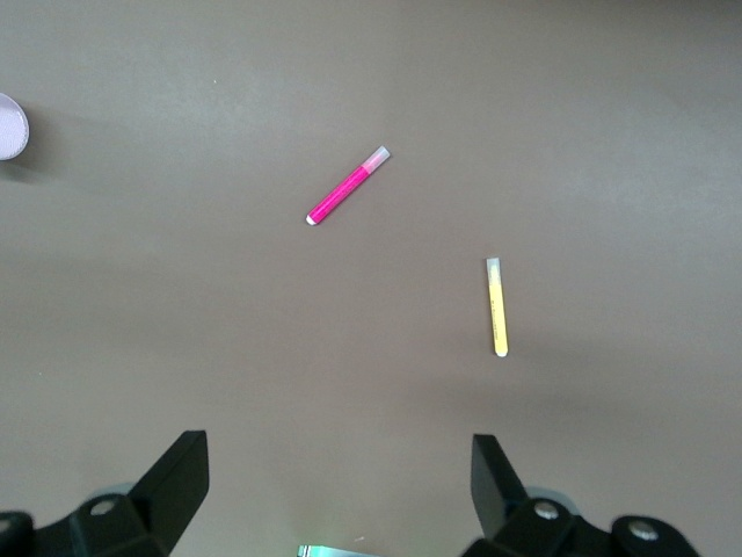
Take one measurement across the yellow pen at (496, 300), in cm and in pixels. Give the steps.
True size ≈ 13.2 cm
Edge pixels: (492, 258), (502, 356)
Size in pixels = √((502 − 492)² + (356 − 258)²) = 99 px
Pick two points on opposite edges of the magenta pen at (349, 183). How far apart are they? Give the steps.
True size ≈ 13.4 cm
Edge pixels: (308, 223), (386, 150)
Size in pixels = √((386 − 308)² + (223 − 150)²) = 107 px
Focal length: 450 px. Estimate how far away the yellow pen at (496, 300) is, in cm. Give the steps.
Depth = focal length × true size ÷ size in pixels = 450 × 13.2 ÷ 99 = 60.0 cm
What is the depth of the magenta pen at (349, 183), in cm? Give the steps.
Depth = focal length × true size ÷ size in pixels = 450 × 13.4 ÷ 107 = 56.4 cm
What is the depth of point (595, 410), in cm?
61.8
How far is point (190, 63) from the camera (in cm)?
55.3
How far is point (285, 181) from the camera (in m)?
0.575
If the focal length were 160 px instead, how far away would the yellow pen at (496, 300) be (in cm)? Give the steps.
Depth = focal length × true size ÷ size in pixels = 160 × 13.2 ÷ 99 = 21.3 cm
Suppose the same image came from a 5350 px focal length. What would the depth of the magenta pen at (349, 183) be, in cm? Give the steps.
Depth = focal length × true size ÷ size in pixels = 5350 × 13.4 ÷ 107 = 670.0 cm
